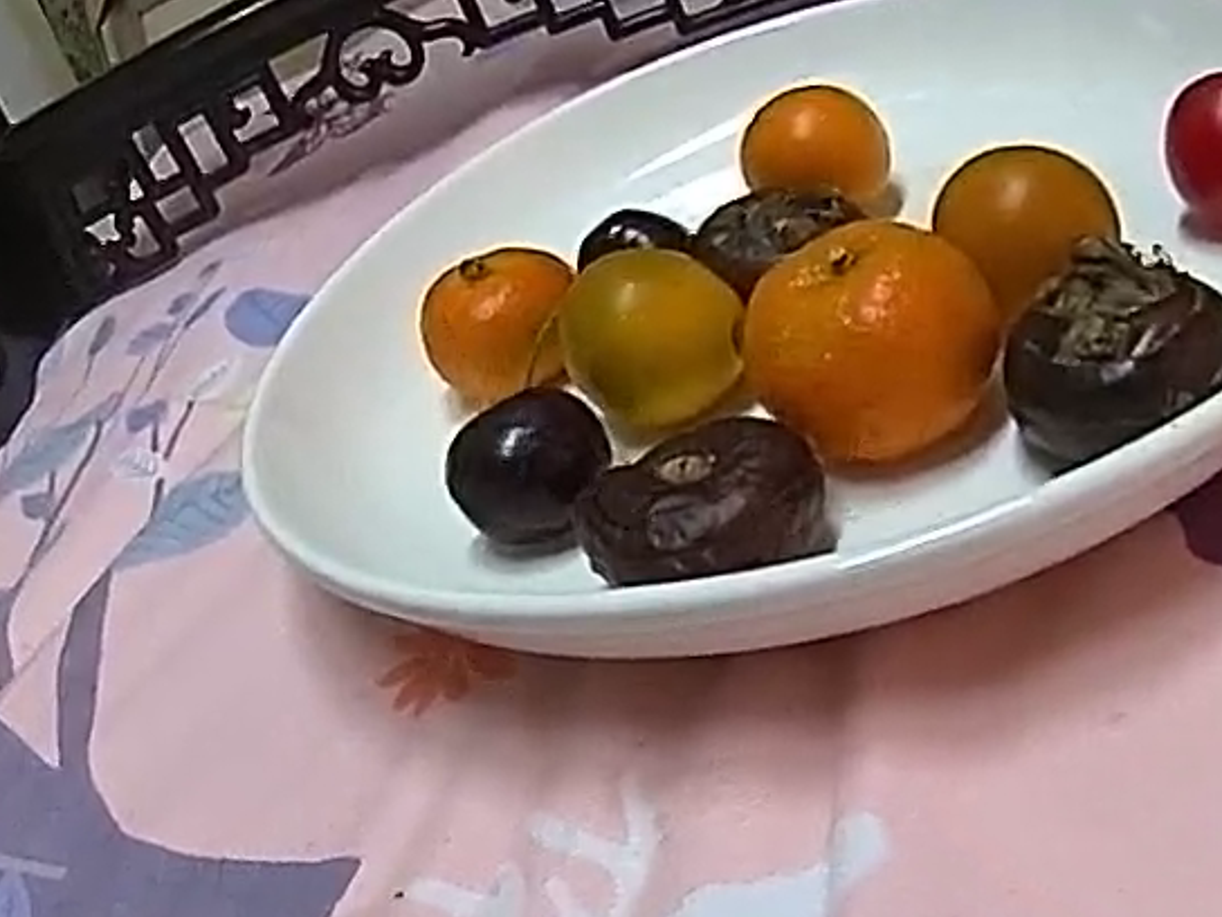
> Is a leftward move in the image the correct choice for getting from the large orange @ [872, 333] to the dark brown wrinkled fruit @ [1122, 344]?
no
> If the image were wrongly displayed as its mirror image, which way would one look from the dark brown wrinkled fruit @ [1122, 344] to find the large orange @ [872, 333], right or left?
right
